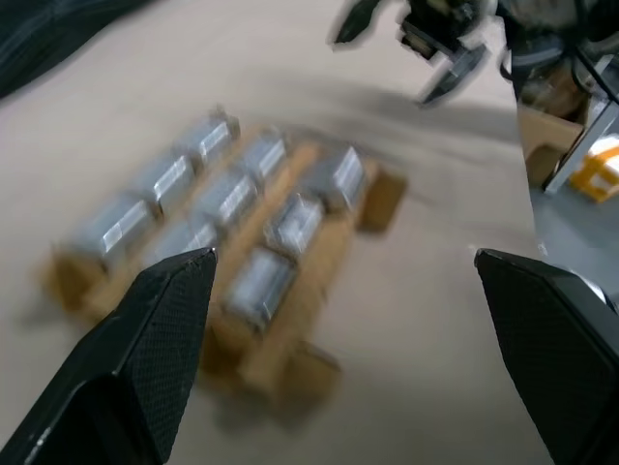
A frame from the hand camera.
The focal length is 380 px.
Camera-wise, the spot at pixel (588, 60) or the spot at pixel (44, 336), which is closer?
the spot at pixel (44, 336)
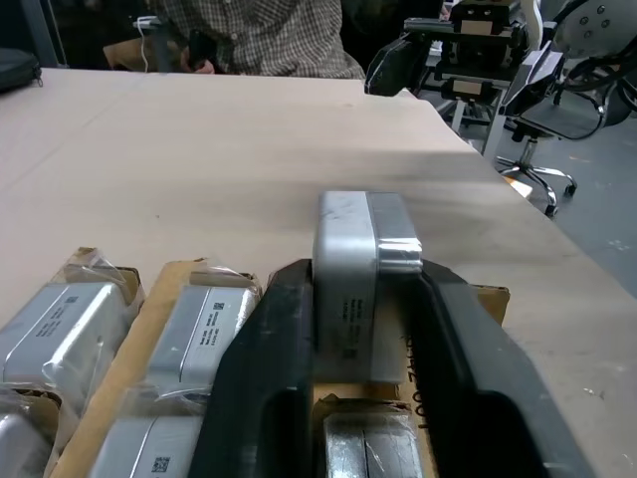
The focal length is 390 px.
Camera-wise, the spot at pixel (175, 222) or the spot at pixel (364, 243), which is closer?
the spot at pixel (364, 243)
